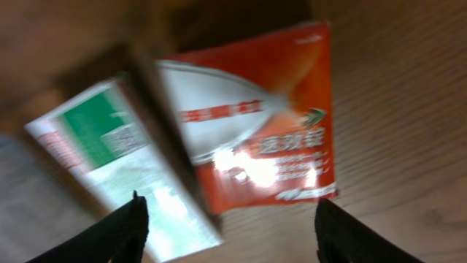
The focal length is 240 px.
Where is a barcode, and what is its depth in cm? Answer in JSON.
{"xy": [124, 139], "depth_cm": 11.7}
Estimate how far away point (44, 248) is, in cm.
14.5
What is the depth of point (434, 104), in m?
0.134
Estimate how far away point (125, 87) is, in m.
0.126
